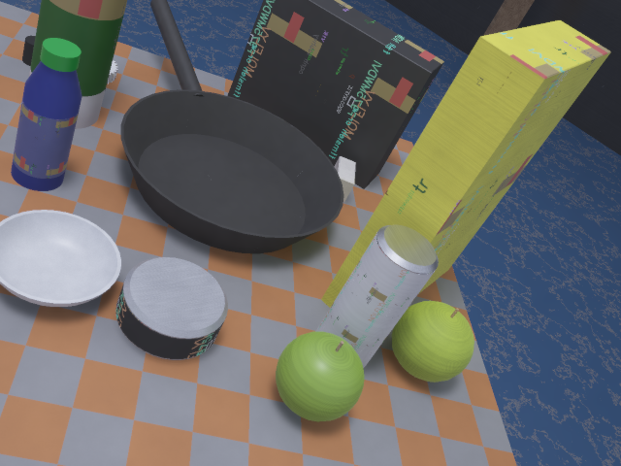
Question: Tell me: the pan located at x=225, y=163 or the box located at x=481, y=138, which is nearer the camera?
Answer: box

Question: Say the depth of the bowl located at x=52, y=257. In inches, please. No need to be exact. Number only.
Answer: 21

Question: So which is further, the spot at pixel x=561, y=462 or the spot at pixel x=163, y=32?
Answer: spot at pixel x=561, y=462

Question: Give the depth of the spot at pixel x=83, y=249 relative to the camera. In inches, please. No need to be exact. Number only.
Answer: 22

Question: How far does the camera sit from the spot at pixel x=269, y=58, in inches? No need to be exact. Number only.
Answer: 31

